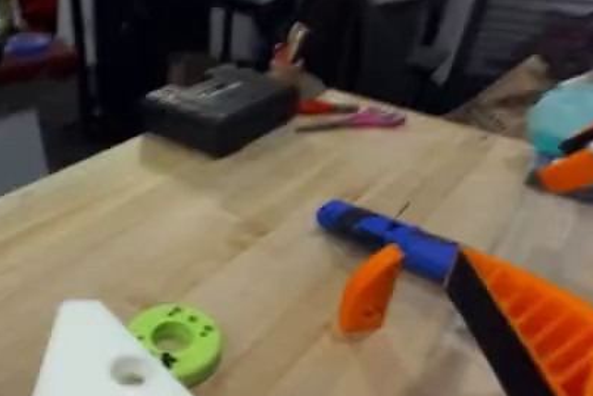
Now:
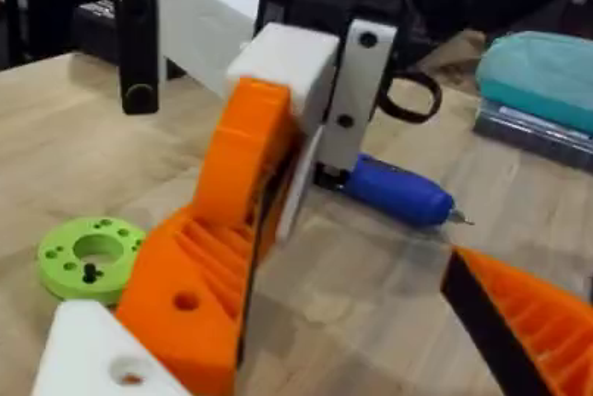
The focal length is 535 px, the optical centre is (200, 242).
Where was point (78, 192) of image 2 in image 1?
[152, 278]
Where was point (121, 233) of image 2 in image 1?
[190, 319]
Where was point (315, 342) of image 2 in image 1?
out of view
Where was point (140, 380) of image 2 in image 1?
on the gripper
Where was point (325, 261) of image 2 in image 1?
[376, 335]
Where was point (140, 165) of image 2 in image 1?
[204, 247]
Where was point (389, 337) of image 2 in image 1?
out of view
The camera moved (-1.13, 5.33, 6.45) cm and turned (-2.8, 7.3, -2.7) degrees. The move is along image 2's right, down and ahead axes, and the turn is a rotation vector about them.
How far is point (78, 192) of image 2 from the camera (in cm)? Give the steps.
Match in image 1: (152, 278)
Lens distortion: small
Corrected for the turn = (152, 278) rotated by (2.8, -7.3, 2.7) degrees = (81, 248)
Disparity in y = 248 − 192 = 56 px
Pixels from centre = 248 − 242 = 6 px
Depth = (focal length × move down − pixels from centre × move ahead) ÷ disparity = (535 × 5.33 − 6 × 6.45) ÷ 56 = (2851.55 − 38.7) ÷ 56 = 2812.85 ÷ 56 = 50.2 cm
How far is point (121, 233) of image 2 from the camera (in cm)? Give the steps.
Match in image 1: (190, 319)
Lens distortion: small
Corrected for the turn = (190, 319) rotated by (2.8, -7.3, 2.7) degrees = (119, 291)
Disparity in y = 291 − 233 = 58 px
Pixels from centre = 291 − 242 = 49 px
Depth = (focal length × move down − pixels from centre × move ahead) ÷ disparity = (535 × 5.33 − 49 × 6.45) ÷ 58 = (2851.55 − 316.05) ÷ 58 = 2535.5 ÷ 58 = 43.7 cm
